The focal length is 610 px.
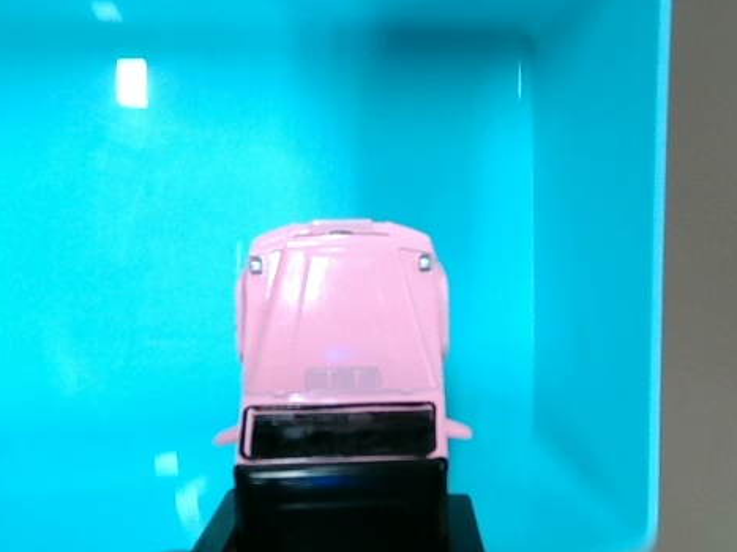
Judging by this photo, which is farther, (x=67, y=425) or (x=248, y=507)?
(x=67, y=425)

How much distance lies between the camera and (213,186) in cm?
29.3

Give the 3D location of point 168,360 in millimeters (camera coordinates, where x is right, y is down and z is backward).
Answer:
(-97, 41, -297)

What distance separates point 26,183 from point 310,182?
0.421ft

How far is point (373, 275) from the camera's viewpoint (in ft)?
0.53

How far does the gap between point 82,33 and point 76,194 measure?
7.2cm

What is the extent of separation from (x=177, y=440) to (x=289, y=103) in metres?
0.17

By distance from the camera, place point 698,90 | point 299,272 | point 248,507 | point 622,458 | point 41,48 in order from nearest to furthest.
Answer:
point 248,507 → point 299,272 → point 622,458 → point 41,48 → point 698,90

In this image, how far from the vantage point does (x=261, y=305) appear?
16.2cm

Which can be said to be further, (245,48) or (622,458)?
(245,48)

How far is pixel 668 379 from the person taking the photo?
332mm

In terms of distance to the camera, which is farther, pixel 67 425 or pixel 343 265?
pixel 67 425

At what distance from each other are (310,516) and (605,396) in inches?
6.98

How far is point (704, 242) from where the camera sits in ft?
1.08

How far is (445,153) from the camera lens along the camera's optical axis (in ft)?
1.00

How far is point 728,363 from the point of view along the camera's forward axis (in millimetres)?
336

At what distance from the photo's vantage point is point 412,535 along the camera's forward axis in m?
0.13

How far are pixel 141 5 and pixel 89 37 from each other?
1.19 inches

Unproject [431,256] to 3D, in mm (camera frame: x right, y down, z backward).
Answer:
(17, -5, -166)

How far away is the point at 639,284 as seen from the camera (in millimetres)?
239

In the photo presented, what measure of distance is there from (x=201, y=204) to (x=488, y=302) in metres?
0.15

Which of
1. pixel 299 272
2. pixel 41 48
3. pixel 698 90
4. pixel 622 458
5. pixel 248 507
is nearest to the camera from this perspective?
pixel 248 507

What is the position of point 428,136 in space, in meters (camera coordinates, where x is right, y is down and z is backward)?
(0.030, -0.069, -0.303)
